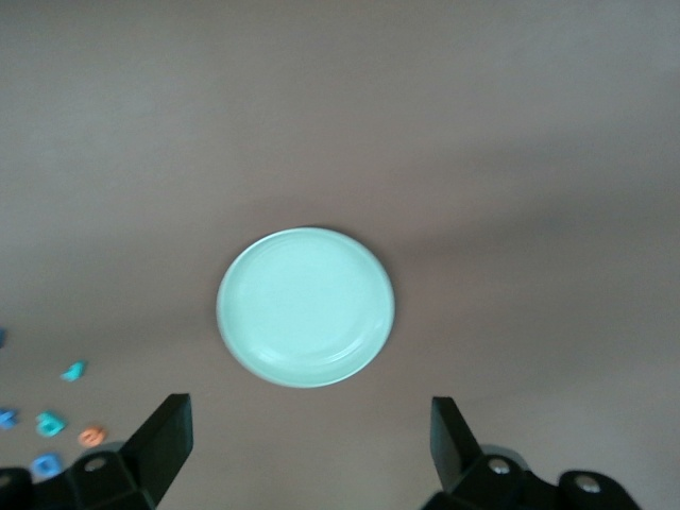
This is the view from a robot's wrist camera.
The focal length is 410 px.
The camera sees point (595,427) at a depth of 56.3 cm.
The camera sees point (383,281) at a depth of 46.6 cm.
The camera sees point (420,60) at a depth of 41.3 cm.
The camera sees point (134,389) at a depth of 52.3 cm.
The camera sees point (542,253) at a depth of 48.1 cm.
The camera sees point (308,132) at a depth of 43.2 cm.
